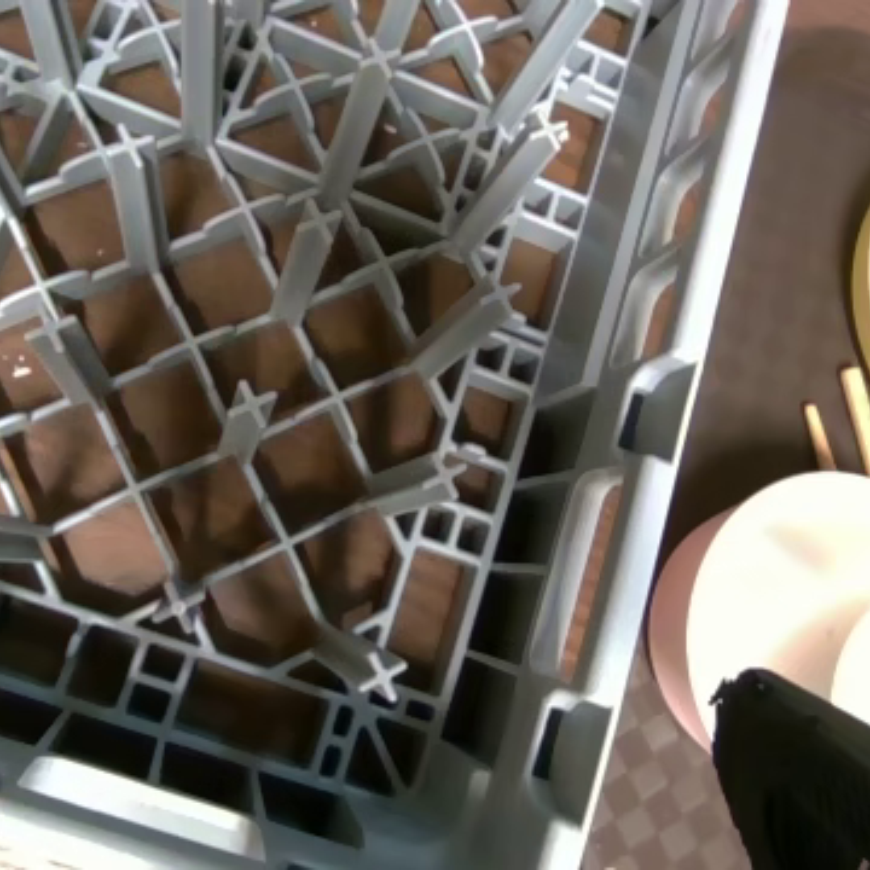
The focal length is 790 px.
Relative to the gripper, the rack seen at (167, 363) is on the left.
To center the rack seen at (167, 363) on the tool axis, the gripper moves 2.4 inches left and 1.2 inches down.
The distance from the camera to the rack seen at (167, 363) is 11.2 inches.
